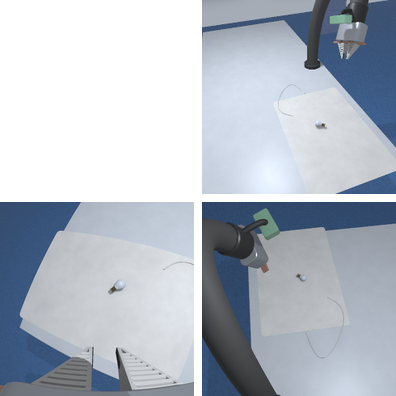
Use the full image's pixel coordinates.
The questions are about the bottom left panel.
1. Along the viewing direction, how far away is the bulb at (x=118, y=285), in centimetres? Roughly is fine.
35
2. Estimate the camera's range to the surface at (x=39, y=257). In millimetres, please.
1671
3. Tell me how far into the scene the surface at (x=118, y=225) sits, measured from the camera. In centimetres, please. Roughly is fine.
41
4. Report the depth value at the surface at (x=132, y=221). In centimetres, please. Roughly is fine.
40
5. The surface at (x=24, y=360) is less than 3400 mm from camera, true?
yep
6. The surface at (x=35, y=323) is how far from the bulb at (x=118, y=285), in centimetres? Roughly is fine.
25
